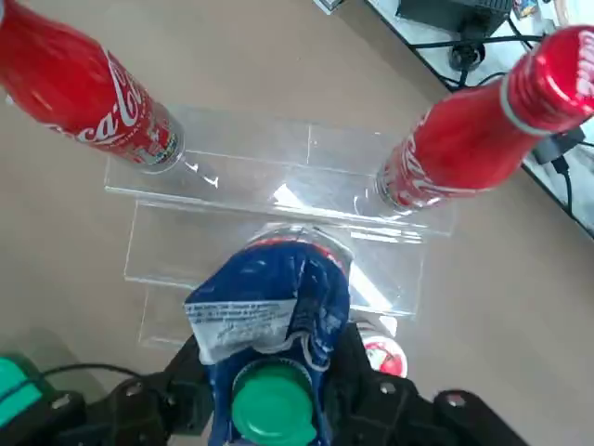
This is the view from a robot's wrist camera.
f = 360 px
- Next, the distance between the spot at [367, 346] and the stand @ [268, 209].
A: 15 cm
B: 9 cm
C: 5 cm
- A
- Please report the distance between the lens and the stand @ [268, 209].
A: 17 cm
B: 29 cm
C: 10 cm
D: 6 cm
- B
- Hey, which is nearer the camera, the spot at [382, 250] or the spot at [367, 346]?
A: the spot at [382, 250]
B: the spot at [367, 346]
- B
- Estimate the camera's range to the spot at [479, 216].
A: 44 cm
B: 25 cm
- A
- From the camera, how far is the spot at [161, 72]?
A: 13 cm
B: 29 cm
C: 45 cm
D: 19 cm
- C
